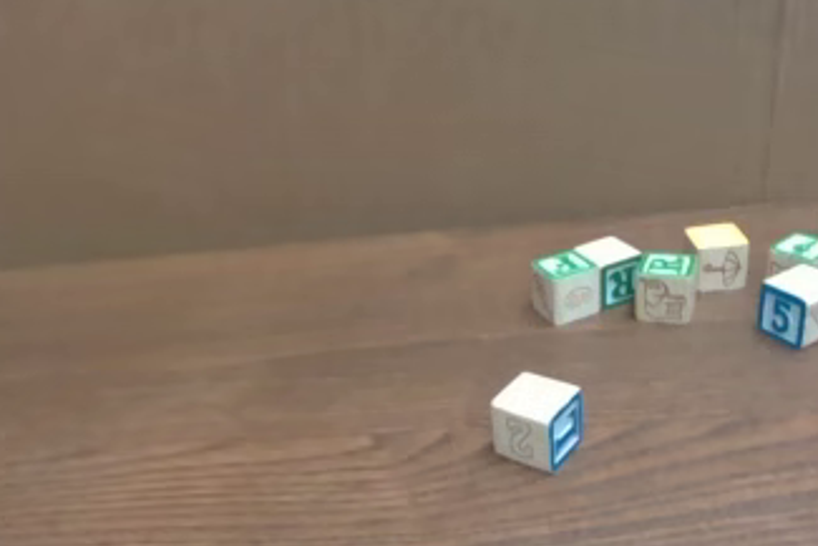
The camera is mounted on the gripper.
Query: Verify: width of the white cube @ x=539, y=416 > 6 cm? Yes or no?
Result: No.
Query: which one is more distant the football cube @ x=801, y=293 or the white cube @ x=539, y=416
Result: The football cube.
